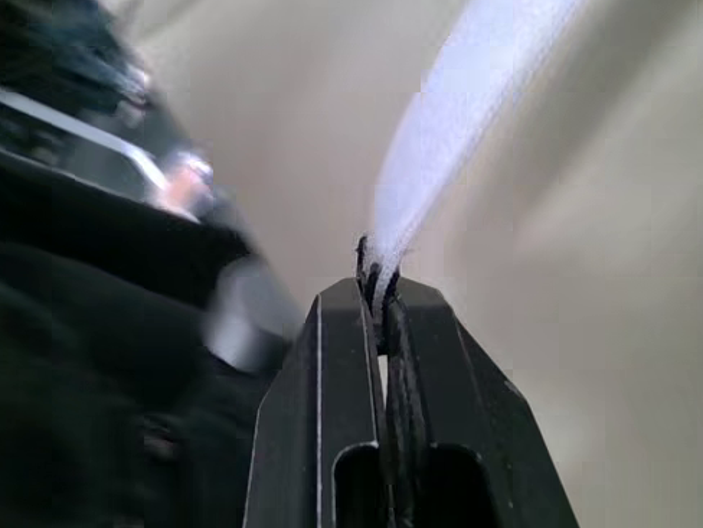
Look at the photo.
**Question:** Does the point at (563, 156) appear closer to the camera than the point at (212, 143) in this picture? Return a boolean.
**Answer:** true

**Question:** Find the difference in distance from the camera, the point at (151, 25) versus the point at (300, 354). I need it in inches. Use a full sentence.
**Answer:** The distance from the camera to the point at (151, 25) minus the distance to the point at (300, 354) comes out to 11 inches.

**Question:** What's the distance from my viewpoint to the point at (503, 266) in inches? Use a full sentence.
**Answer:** The z-distance from the camera to the point at (503, 266) is 5 inches.

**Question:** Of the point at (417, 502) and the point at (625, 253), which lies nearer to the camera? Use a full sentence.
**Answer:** Comparing the point at (417, 502) with the point at (625, 253), the nearer to the camera is the point at (417, 502).

